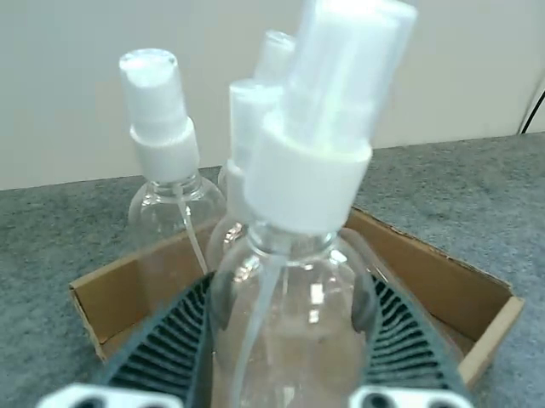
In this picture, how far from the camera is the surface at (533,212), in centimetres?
29.6 cm
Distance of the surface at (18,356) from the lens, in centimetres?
19.7 cm
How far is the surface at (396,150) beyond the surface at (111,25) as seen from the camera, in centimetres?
10.2 cm
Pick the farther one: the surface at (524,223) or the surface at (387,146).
the surface at (387,146)
